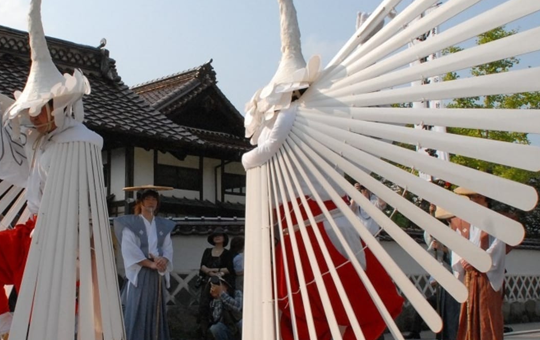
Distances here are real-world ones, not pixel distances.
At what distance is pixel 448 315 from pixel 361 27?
6892 mm

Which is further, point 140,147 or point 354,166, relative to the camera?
point 140,147

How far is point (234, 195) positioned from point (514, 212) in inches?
301

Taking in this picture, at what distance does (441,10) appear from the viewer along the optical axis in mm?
2666

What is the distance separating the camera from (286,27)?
11.6ft

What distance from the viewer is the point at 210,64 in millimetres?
18052

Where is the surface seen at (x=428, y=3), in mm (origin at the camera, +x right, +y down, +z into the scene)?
(567, -600, 2725)

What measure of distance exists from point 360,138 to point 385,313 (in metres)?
0.67

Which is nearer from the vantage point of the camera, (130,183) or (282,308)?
(282,308)

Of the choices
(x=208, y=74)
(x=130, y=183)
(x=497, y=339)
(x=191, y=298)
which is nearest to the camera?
(x=497, y=339)

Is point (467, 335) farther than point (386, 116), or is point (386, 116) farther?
point (467, 335)

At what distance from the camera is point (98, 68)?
13378mm

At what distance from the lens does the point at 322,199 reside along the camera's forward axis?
3.06 m

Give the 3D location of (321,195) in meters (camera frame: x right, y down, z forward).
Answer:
(0.21, 0.11, 3.08)

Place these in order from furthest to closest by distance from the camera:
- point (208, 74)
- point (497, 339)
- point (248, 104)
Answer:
point (208, 74) → point (497, 339) → point (248, 104)

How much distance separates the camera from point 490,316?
750 cm

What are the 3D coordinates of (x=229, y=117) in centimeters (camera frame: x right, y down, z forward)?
(-103, -132, 1859)

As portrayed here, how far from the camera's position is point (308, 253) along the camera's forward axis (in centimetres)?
299

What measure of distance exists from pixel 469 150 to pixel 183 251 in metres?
8.10

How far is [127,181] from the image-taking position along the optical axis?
1203 centimetres

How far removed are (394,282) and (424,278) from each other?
994cm

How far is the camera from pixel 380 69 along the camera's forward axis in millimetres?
2862

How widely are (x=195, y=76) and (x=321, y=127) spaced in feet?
49.0
